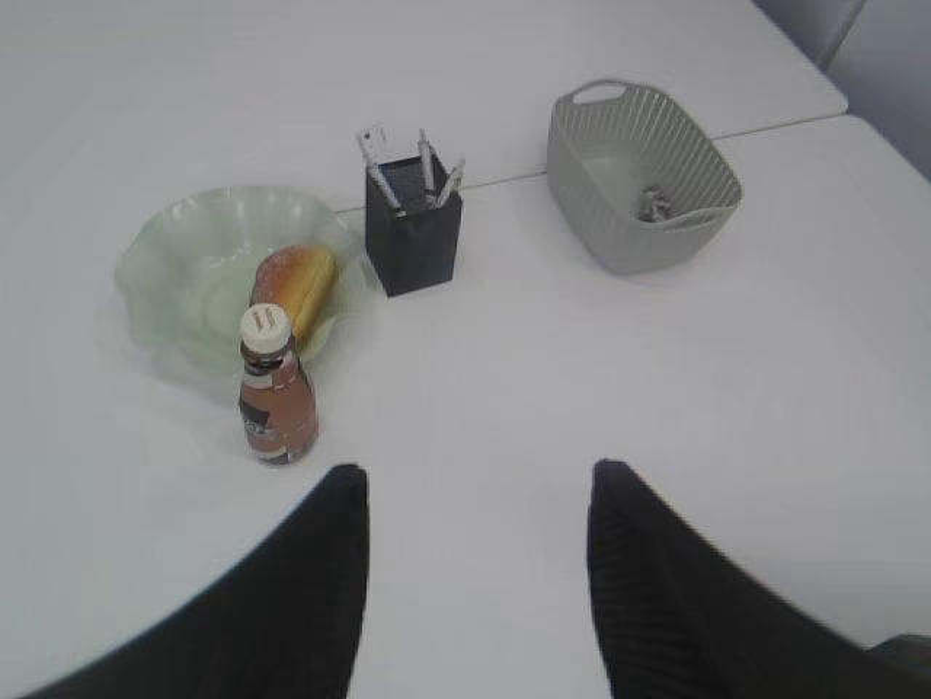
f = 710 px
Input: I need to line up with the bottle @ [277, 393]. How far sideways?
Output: About 14.1cm left.
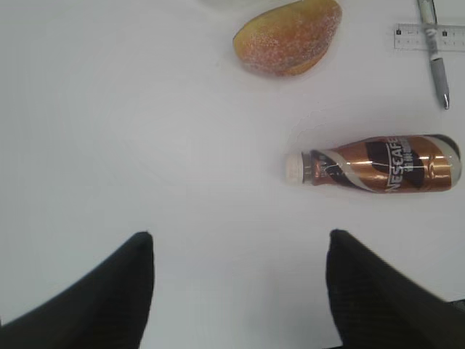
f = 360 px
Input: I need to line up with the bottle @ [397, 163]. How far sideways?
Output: About 15.1cm right.
